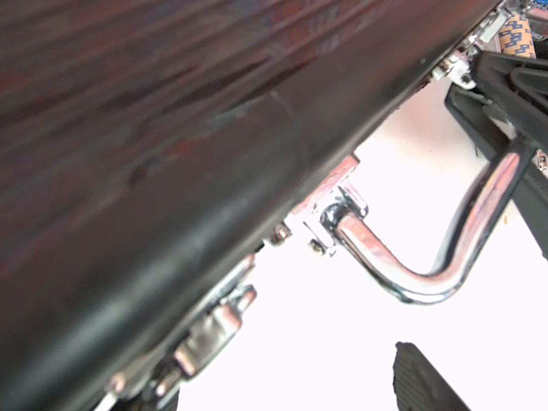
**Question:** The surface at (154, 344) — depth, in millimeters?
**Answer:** ~69 mm

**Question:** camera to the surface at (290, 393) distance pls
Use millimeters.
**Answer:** ~189 mm

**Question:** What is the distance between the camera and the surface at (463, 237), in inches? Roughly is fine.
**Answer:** ~4 in

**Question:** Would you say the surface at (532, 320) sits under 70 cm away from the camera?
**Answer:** yes

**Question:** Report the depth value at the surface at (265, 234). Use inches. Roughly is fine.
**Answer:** ~3 in

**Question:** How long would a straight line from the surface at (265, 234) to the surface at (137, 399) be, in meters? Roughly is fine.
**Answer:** ~0.04 m

